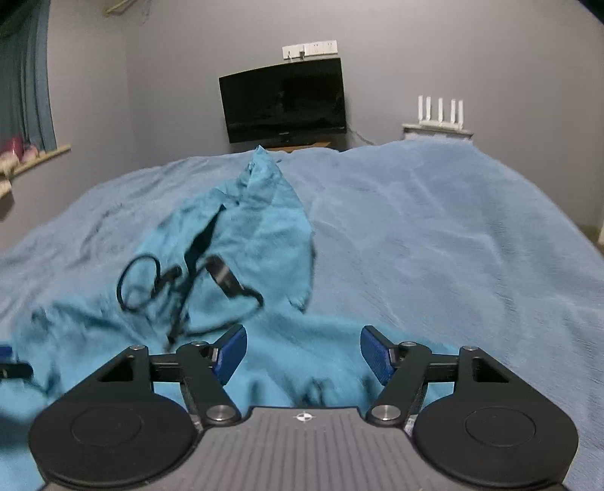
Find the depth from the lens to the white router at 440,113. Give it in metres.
About 1.389 metres
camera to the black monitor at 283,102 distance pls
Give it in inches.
About 58.6 inches
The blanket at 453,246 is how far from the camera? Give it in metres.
About 0.364 metres
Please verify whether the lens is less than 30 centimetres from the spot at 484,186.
Nope
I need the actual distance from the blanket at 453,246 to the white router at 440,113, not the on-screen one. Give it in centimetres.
About 147.6 centimetres
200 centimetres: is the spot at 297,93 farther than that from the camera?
Nope
